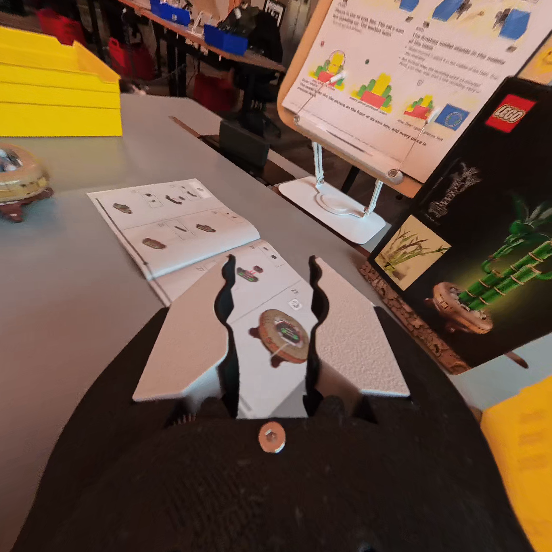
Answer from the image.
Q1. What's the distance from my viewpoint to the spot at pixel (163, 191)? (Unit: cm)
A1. 39.1 cm

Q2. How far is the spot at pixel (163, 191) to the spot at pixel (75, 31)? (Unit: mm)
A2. 4722 mm

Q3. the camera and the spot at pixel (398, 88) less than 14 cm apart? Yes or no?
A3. No

